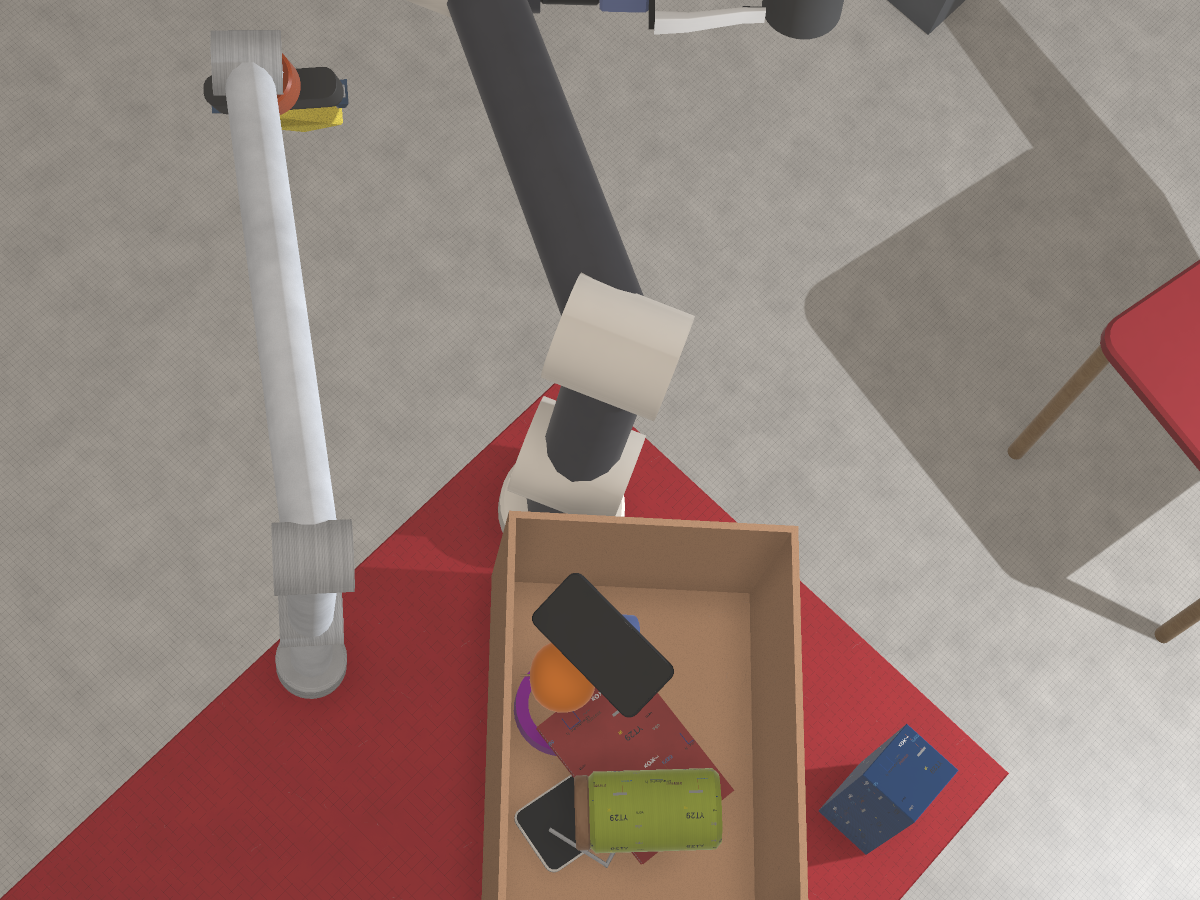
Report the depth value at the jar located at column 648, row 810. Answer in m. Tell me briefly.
2.04 metres.
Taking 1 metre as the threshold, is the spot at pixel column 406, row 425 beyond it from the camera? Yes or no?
yes
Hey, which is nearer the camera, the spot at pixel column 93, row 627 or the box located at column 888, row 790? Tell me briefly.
Should be the box located at column 888, row 790.
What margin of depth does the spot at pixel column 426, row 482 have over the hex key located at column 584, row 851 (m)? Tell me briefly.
1.05 metres farther.
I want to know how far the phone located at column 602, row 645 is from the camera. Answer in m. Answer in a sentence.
I'd estimate 2.06 metres.
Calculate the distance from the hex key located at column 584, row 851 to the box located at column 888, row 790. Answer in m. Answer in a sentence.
It's about 0.34 metres.
